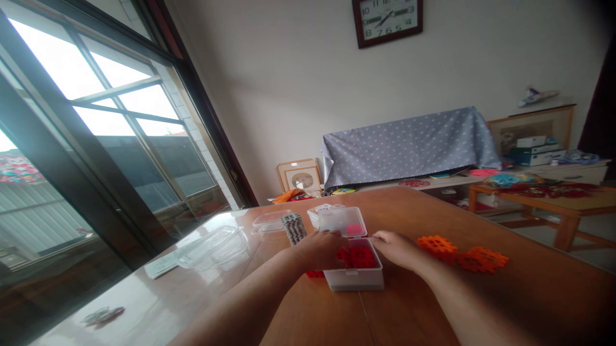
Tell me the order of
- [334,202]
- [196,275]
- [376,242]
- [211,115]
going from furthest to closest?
[211,115] → [334,202] → [196,275] → [376,242]

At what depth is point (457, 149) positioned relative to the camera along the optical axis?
138.2 cm

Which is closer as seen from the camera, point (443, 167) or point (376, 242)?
point (376, 242)

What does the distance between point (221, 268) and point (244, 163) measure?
1.58 m

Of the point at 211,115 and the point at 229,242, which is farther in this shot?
the point at 211,115

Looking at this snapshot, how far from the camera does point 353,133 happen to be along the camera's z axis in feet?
4.52

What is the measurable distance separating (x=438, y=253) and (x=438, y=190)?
5.412ft

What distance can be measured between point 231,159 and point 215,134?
33.1cm

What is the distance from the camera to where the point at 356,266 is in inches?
13.68

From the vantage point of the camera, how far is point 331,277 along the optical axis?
31.5 centimetres

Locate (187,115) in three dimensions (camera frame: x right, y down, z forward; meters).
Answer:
(-1.126, -0.762, 1.423)

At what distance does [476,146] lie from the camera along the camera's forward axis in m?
1.36

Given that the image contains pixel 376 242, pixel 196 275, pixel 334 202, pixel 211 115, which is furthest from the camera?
pixel 211 115

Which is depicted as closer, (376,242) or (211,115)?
(376,242)

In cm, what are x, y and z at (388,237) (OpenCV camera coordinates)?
(17.9, 17.9, 34.6)

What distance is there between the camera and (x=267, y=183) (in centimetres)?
187.1

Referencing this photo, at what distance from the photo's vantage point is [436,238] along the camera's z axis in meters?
0.35

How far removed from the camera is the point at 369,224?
55.1 centimetres

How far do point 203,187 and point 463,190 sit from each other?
4.99 m

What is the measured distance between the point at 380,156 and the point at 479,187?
802 mm

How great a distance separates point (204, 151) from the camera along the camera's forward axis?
156.7cm

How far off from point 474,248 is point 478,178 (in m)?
1.48

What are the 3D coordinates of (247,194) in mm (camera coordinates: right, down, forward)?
(-675, 246, 1664)
